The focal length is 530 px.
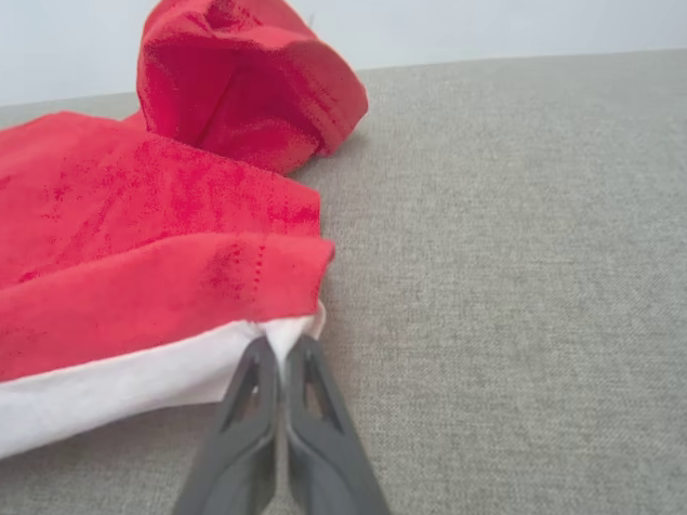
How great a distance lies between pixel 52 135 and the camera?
0.656 feet

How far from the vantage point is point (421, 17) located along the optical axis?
0.558 m

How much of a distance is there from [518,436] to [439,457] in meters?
0.022

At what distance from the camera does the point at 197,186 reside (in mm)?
196

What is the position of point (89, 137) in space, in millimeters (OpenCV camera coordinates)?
(-92, -44, 194)

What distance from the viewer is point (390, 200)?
22.5 cm

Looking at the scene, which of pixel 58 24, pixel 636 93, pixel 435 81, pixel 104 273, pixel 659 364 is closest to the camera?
pixel 104 273

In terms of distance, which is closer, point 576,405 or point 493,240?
point 576,405

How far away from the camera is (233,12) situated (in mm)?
186

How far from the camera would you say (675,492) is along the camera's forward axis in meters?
0.124

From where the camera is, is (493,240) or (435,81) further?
(435,81)

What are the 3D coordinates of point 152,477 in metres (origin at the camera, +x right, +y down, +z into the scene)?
(-0.052, 0.060, 0.135)

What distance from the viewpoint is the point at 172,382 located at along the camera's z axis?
120 millimetres

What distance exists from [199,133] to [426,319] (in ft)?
0.371

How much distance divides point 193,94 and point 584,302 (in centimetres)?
15.1

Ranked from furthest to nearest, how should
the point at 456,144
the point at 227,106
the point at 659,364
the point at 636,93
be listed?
the point at 636,93 → the point at 456,144 → the point at 227,106 → the point at 659,364

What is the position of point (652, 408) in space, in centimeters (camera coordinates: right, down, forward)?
(8.3, 4.0, 14.1)

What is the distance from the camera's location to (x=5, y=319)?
123 millimetres

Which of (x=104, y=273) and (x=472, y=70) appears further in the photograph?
(x=472, y=70)

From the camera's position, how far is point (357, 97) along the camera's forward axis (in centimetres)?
24.4

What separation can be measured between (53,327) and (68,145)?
93 millimetres

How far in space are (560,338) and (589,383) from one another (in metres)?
0.017

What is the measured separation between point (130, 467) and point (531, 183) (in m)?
0.185
